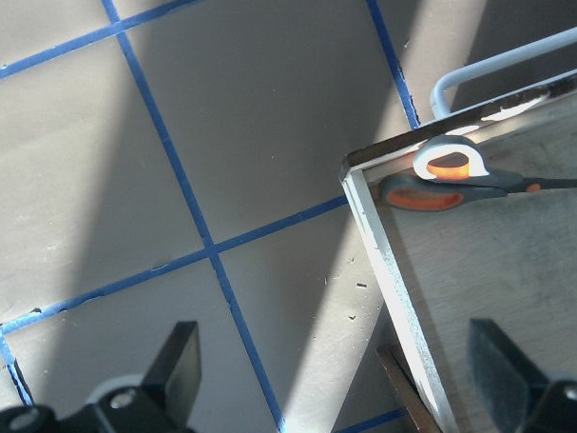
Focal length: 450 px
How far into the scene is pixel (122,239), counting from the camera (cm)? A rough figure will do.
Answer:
roughly 45 centimetres
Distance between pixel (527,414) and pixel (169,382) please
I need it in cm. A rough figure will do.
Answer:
roughly 8 centimetres
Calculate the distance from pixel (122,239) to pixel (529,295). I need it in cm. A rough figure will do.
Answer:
roughly 37 centimetres
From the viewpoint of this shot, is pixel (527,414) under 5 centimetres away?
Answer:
no
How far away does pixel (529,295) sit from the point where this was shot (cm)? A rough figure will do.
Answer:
roughly 34 centimetres
